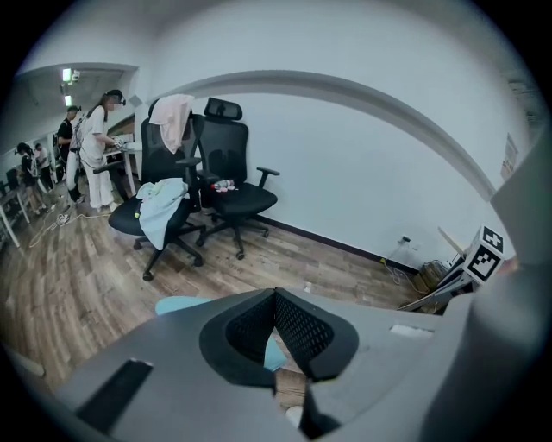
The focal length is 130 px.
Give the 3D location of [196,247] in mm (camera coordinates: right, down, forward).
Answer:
(-679, 216, 1011)

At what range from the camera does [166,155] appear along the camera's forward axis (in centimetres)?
71.7

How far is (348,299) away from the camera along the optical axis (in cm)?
84.9

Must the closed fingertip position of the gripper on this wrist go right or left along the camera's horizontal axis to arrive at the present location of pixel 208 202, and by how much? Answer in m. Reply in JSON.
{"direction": "left", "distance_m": 0.494}

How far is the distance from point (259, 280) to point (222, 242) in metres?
0.503

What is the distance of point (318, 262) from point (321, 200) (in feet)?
1.929

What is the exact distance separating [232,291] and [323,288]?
665 mm

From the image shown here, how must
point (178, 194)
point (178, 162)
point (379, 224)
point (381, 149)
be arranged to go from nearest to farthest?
1. point (178, 162)
2. point (178, 194)
3. point (381, 149)
4. point (379, 224)

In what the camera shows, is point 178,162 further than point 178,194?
No

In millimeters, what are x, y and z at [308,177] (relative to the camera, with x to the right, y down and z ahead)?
(304, -414, 1152)

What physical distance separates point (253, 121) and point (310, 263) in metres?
1.434

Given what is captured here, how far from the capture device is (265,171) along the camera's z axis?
109.5cm

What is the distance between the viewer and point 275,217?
4.783ft

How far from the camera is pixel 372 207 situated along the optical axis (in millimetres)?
1069

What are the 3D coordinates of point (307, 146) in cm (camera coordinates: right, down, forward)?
(27.9, -66.1, 102.8)

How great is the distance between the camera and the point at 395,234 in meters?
1.085

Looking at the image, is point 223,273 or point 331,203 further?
point 331,203

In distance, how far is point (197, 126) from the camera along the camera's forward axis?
0.716m

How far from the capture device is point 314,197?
1.218m

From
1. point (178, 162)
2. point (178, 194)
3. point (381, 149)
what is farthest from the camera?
point (381, 149)

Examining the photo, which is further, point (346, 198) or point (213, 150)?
point (346, 198)

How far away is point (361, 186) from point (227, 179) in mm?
1206

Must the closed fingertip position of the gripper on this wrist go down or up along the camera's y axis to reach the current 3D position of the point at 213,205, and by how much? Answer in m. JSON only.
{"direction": "up", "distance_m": 0.170}

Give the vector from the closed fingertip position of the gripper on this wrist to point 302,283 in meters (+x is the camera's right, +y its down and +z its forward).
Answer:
(0.196, 0.414, 0.818)

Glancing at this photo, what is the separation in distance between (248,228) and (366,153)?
1.332 metres

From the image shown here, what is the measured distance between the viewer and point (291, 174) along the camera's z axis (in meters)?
1.190

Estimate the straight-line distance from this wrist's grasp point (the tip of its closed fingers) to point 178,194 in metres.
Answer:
0.846
